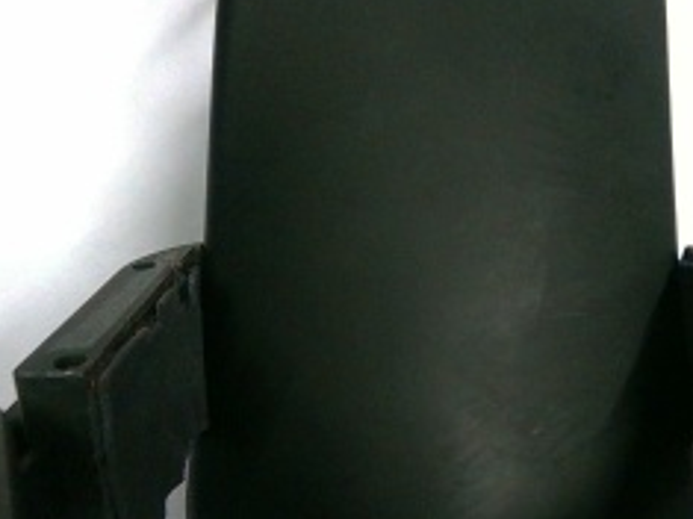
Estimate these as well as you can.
**How far does the surface at (629, 128) sit from the surface at (196, 381) in millimeters?**
68

**Does the camera see the surface at (196, 381) at a greater distance than the surface at (119, 128)?**
no

**Estimate how far from the lens the surface at (544, 237) is. [millimeters]**
83

**I want to know how far the surface at (629, 128) is from the camera. [millimeters]**
89

**How far back from the lens is the surface at (290, 28) in millimeters?**
91

